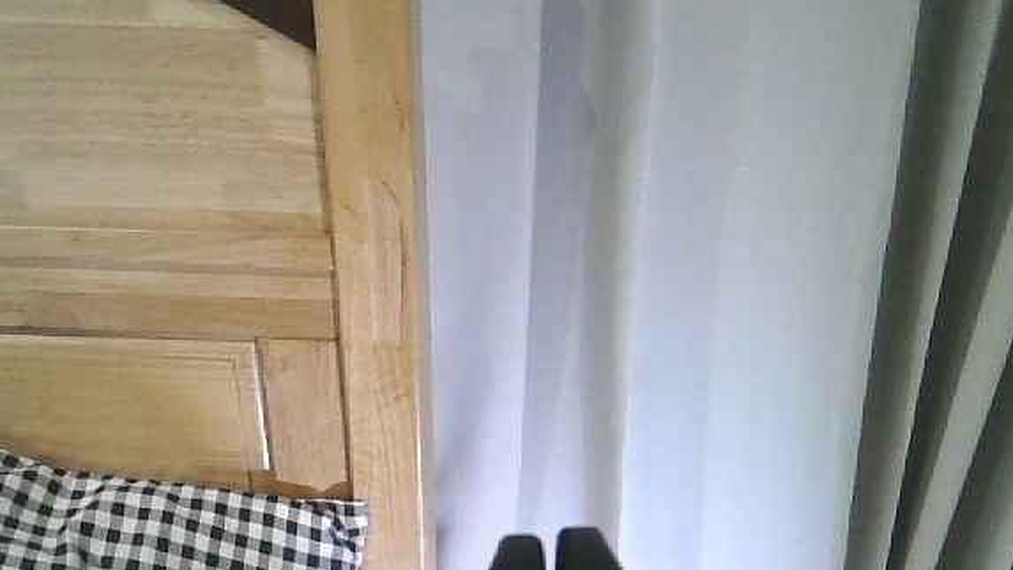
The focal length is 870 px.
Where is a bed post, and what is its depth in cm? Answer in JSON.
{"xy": [363, 22], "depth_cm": 58.9}
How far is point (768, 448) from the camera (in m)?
0.82
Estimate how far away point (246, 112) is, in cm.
62.3
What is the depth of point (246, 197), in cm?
64.8
